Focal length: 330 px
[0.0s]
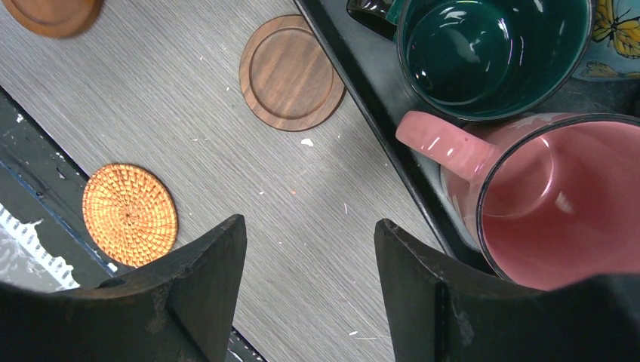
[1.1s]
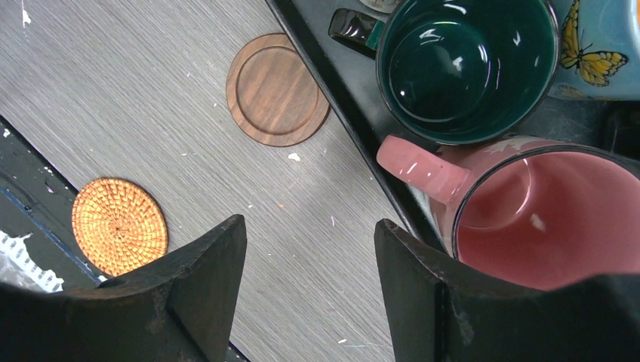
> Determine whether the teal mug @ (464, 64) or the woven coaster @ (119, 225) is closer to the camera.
teal mug
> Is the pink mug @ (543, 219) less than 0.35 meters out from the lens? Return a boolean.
True
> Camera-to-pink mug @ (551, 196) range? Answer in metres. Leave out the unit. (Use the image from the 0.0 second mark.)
0.236
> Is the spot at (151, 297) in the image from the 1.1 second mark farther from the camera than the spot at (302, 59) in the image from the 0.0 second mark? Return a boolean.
False
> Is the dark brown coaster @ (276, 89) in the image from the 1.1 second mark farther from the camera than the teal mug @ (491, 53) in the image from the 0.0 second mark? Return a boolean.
True
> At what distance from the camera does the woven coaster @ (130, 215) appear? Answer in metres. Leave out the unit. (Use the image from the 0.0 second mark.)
0.325
